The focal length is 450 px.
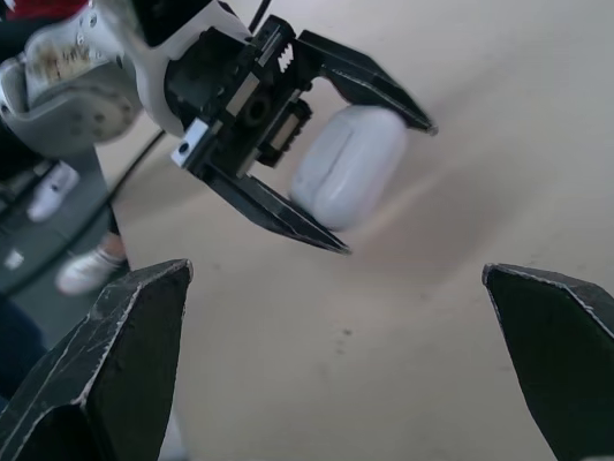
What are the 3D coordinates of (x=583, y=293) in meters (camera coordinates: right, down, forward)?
(0.045, 0.010, 0.073)

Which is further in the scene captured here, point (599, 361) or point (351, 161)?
point (351, 161)

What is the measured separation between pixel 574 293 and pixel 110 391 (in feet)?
0.238

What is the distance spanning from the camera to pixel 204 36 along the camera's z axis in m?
0.202

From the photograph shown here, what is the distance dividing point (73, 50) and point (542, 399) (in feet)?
0.877

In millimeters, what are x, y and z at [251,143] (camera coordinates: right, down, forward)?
(-25, -39, 204)

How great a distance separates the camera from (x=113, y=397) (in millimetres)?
63

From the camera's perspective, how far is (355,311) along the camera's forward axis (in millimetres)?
200

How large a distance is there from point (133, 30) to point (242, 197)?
0.259ft

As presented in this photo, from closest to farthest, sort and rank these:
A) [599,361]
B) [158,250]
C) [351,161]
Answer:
[599,361] → [351,161] → [158,250]

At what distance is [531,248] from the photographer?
0.186 metres

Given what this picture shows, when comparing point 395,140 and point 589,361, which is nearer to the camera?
point 589,361

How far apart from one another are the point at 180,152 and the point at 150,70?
44 millimetres

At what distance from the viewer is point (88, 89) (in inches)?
9.87

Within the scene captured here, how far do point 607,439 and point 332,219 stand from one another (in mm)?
114

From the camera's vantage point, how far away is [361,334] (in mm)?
192

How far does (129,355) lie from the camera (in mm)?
68

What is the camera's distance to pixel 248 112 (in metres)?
0.194

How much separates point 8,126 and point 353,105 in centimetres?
20.0

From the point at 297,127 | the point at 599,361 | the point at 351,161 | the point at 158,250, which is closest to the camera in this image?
the point at 599,361

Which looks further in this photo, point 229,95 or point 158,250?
point 158,250

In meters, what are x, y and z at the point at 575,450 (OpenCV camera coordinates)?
(0.045, 0.037, 0.074)

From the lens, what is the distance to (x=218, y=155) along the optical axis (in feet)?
0.643
